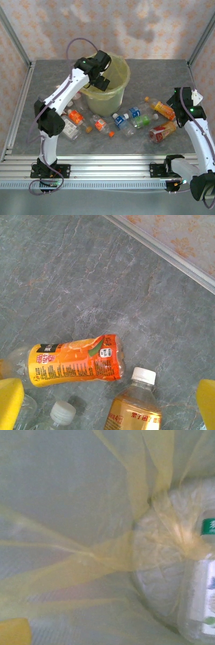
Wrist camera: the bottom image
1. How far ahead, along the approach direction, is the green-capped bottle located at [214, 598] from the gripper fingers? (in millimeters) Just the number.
105
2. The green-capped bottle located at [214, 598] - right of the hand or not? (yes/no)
yes
